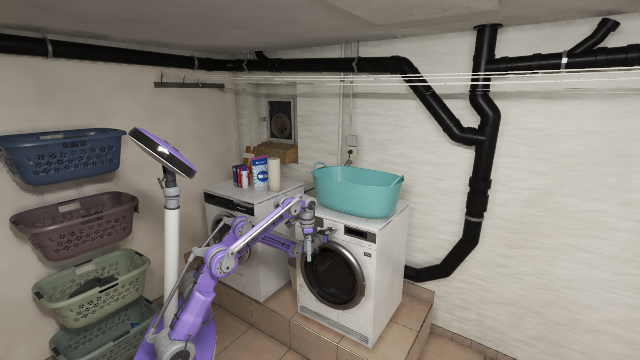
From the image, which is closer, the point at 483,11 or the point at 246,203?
the point at 483,11

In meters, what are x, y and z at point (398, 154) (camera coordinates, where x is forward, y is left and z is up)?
(2.237, -0.585, 0.190)

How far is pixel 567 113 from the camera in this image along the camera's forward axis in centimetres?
162.8

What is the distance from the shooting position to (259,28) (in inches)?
67.62

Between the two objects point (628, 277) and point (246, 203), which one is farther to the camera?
point (246, 203)

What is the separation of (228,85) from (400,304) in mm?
2543

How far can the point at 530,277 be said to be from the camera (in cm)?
191.6

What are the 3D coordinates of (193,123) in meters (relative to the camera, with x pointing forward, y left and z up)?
(2.745, 1.157, 0.517)

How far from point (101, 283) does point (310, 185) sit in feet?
5.699

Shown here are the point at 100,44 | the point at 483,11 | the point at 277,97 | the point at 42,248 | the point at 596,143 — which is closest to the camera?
the point at 483,11

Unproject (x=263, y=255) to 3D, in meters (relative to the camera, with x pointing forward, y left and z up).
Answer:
(2.290, 0.431, -0.576)

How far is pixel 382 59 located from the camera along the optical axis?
199.8 centimetres

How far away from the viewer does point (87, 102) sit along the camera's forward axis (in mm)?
2066

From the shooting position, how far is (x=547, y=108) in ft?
5.496

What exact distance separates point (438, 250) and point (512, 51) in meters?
1.379

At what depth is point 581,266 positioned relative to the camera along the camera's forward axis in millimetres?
1741

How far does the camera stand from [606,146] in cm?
156.3

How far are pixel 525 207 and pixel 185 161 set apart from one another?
192.4cm

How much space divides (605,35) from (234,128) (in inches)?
111.24

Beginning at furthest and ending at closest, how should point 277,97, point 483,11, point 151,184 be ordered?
point 277,97 > point 151,184 > point 483,11

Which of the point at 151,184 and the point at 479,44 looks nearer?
the point at 479,44

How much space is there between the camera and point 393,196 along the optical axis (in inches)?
70.64

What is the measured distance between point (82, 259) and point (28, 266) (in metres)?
0.290
